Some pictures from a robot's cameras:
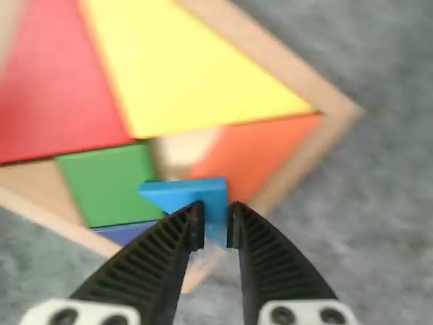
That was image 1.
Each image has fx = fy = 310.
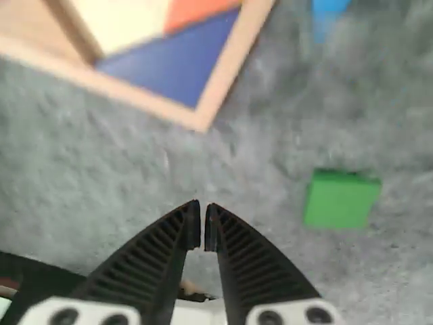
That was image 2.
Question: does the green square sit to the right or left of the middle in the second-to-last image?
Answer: Left

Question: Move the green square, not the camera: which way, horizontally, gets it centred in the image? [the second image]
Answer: Left

